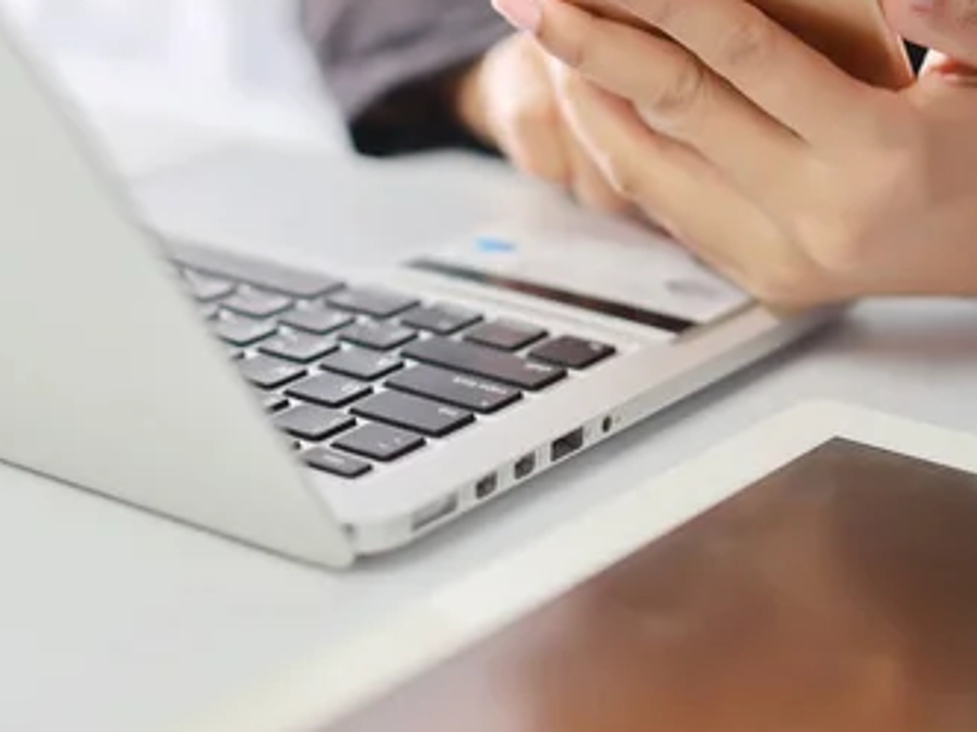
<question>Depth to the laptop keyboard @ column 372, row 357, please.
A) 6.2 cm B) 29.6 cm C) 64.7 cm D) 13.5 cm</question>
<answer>C) 64.7 cm</answer>
